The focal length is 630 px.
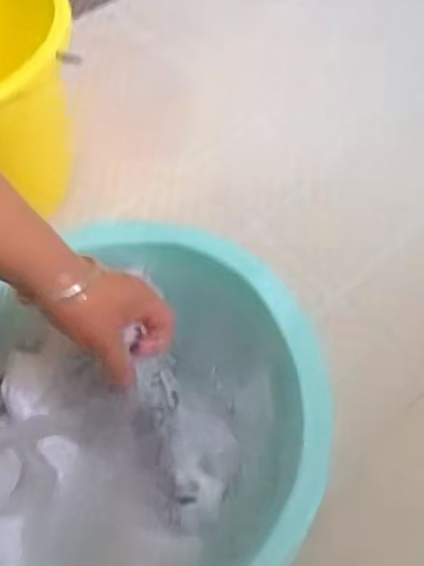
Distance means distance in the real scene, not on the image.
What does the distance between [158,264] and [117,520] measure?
0.803ft

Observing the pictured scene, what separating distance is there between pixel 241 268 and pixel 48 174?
9.05 inches

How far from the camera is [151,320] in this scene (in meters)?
0.513

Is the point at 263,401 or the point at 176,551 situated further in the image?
the point at 263,401

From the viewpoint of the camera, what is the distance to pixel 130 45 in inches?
41.97

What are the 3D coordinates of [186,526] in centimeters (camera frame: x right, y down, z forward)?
(-2.1, 19.6, 56.1)

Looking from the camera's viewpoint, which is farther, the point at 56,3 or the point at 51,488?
the point at 56,3

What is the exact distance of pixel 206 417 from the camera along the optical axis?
0.595 metres

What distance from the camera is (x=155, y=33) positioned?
107.9cm

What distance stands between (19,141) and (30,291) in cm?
26.4

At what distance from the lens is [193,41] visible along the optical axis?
106.7 cm

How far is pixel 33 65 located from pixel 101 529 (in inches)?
17.66

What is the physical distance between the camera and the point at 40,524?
0.558 m

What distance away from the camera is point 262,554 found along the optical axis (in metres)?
0.539

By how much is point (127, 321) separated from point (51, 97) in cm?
27.4

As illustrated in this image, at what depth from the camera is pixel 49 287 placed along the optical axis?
44.5 cm

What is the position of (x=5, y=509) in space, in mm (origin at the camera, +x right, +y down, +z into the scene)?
(-171, 182, 558)

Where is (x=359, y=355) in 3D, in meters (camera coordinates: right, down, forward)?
(0.274, 0.126, 1.209)

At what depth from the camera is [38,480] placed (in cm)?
57.2

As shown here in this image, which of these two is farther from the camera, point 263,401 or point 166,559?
point 263,401

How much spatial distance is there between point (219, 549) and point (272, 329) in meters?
0.199
